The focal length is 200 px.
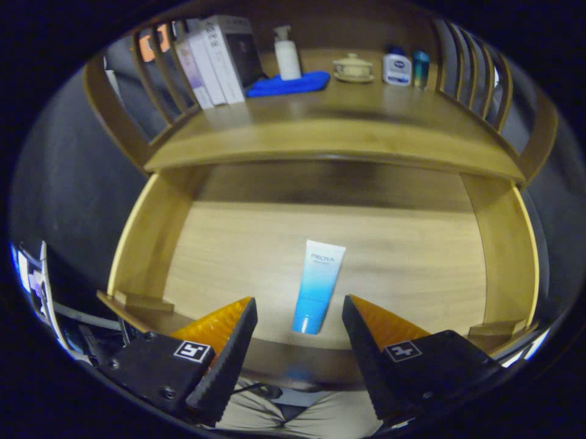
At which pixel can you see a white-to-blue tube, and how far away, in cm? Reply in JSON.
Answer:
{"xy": [318, 286], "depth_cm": 19.9}

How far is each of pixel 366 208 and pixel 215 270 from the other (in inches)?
8.93

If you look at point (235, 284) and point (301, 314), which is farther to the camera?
point (235, 284)

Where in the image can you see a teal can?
(420, 68)

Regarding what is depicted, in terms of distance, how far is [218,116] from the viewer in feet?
0.874

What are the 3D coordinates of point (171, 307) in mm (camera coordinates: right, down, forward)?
(-180, 145, 216)

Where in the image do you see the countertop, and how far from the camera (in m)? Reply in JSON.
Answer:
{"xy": [334, 131], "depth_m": 0.179}

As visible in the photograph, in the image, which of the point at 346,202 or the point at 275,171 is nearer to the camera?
the point at 346,202

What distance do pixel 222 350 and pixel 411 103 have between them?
1.310ft

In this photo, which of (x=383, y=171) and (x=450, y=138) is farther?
(x=383, y=171)

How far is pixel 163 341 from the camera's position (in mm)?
58

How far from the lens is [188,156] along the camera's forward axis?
20.1 centimetres

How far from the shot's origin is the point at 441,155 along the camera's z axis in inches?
5.53

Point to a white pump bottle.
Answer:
[287,55]

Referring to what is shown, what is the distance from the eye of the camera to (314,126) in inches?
7.48

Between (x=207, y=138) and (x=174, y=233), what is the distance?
174 millimetres

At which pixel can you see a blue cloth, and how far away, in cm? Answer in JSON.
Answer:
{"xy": [289, 84], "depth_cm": 26.7}

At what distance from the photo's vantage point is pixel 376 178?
0.280m

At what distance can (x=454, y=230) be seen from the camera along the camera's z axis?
0.210m

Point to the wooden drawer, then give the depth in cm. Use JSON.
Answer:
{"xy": [151, 244], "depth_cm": 22.3}

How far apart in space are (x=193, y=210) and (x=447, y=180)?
44.8cm

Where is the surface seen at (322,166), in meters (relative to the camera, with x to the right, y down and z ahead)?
(0.048, -0.102, 0.313)

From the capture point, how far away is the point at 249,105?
0.269 m
